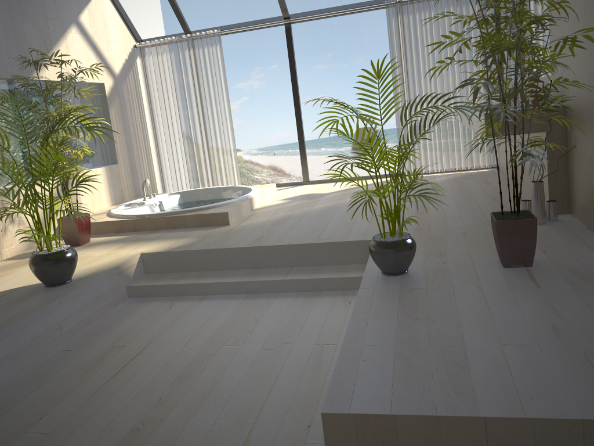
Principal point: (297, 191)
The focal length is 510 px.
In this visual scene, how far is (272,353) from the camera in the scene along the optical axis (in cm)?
264

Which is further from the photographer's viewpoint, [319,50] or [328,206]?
[319,50]

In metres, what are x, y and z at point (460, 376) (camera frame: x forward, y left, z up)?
(1.73, -0.55, -0.62)

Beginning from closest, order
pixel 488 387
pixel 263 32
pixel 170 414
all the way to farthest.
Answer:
pixel 488 387 < pixel 170 414 < pixel 263 32

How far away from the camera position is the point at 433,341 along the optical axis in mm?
1996

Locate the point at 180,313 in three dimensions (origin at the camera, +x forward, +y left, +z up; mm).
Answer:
(3378, 769, -796)

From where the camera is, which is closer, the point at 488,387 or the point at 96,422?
the point at 488,387

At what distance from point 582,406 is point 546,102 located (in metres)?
1.59

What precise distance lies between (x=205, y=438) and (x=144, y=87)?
5686 mm

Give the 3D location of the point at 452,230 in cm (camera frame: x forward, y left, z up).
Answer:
(359, -109, -27)

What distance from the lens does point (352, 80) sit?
16.4m

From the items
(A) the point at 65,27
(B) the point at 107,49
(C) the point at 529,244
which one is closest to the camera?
(C) the point at 529,244

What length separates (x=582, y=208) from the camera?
11.0 ft

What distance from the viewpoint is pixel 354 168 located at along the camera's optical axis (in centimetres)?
1688

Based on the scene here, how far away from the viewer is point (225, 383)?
2399mm

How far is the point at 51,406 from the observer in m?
2.38

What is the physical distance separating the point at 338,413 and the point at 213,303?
2010mm

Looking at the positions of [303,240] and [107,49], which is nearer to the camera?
[303,240]

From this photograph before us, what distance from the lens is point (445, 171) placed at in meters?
6.30

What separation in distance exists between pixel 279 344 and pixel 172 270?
155 cm

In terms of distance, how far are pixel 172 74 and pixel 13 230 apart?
306 cm

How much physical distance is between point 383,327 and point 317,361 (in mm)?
491

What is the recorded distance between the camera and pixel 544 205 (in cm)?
345
